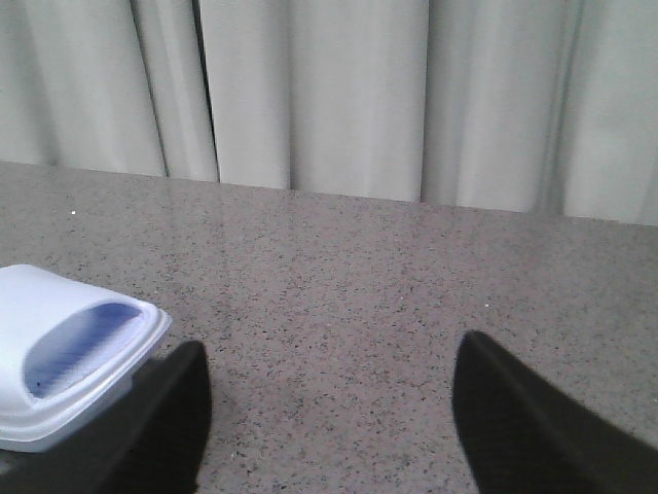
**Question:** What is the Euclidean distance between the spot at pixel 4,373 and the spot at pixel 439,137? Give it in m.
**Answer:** 0.494 m.

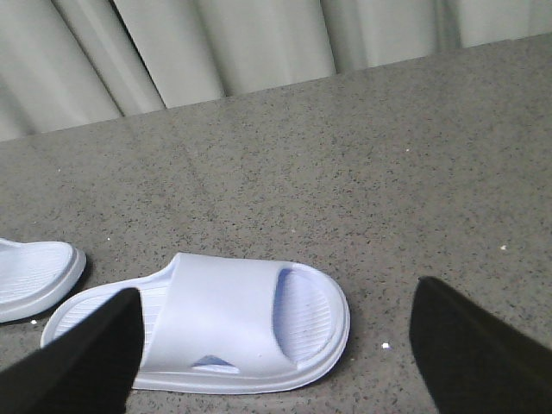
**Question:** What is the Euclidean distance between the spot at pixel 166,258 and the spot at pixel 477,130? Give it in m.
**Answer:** 0.335 m.

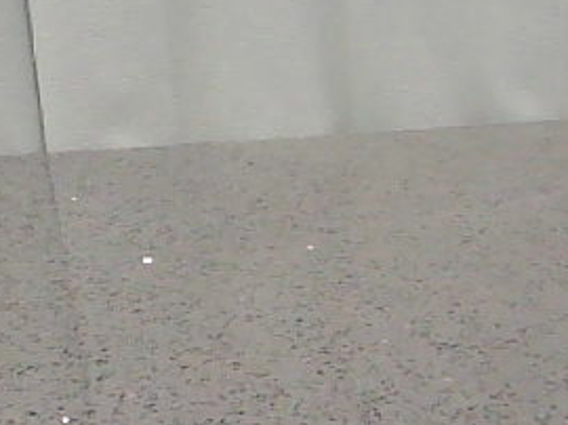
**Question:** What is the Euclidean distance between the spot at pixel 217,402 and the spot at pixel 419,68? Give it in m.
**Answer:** 0.361 m.

